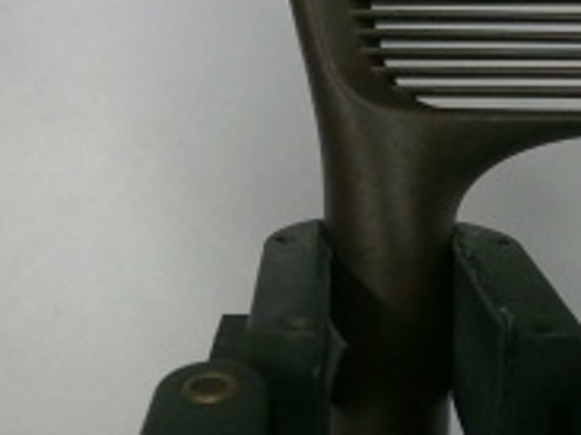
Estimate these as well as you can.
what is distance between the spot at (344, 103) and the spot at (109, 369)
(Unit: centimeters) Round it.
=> 12
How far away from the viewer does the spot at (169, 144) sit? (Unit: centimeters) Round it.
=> 18
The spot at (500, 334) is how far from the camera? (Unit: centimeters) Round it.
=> 7
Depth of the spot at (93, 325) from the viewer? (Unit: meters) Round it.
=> 0.17
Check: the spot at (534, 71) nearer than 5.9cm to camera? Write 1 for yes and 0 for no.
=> 0
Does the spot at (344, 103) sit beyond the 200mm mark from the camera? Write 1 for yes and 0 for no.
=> 0
